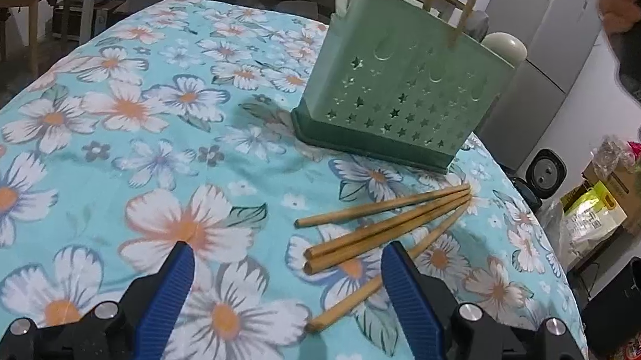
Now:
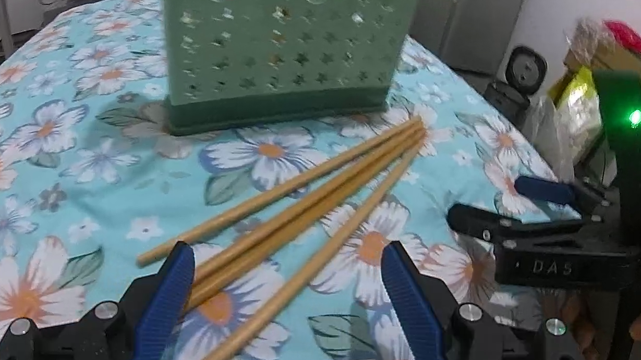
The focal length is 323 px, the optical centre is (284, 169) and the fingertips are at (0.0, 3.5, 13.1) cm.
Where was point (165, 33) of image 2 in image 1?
[318, 63]
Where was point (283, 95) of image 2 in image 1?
[387, 139]
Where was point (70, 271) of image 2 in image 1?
[235, 215]
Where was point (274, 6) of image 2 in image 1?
[409, 75]
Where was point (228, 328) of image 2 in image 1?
[359, 282]
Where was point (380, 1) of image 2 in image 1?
[471, 92]
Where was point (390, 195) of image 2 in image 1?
[448, 230]
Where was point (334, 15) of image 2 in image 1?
[441, 93]
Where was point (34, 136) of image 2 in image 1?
[176, 98]
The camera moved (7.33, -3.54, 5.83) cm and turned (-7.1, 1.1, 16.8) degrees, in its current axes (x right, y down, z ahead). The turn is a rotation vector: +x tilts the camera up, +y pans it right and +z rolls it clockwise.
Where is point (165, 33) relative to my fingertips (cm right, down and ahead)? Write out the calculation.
In image 1: (318, 63)
Lens distortion: too large to triangulate
Estimated depth ≈ 16.5 cm
Right of the camera ≈ -6.8 cm
Down from the camera ≈ -7.9 cm
From the fingertips = (right, down, depth) - fingertips = (-6.8, -7.9, 16.5) - (0.0, 3.5, 13.1) = (-6.8, -11.4, 3.4) cm
Between the fingers? no
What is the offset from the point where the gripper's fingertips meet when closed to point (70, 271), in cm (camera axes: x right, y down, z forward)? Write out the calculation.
In image 1: (235, 215)
Lens distortion: too large to triangulate
Estimated depth ≈ 11.8 cm
Right of the camera ≈ -9.8 cm
Down from the camera ≈ 4.6 cm
From the fingertips = (right, down, depth) - fingertips = (-9.8, 4.6, 11.8) - (0.0, 3.5, 13.1) = (-9.8, 1.1, -1.3) cm
Between the fingers? no
